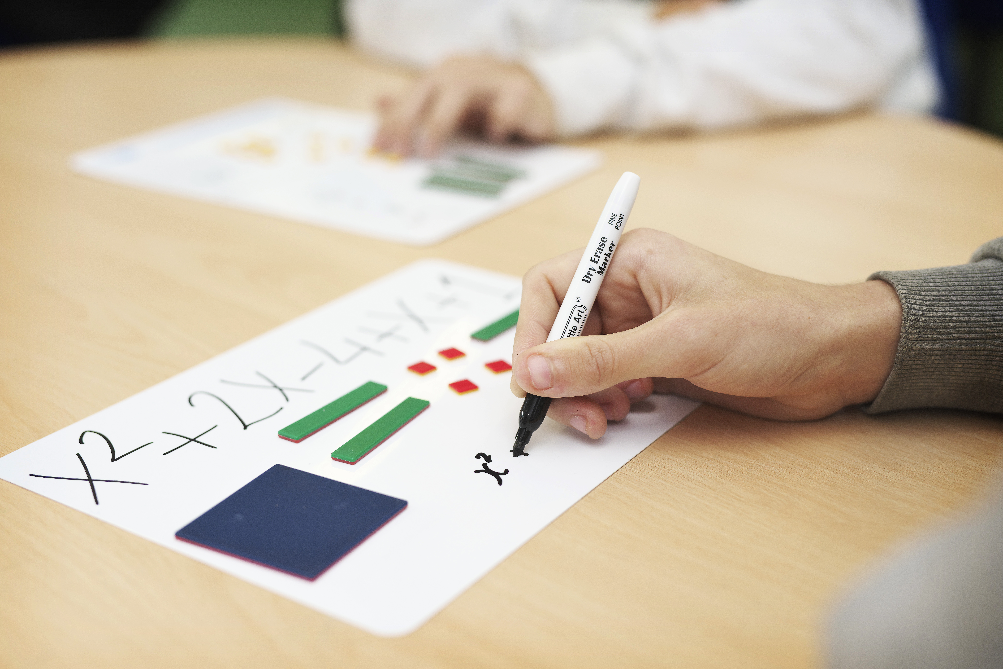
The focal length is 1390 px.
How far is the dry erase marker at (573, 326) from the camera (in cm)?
58.2
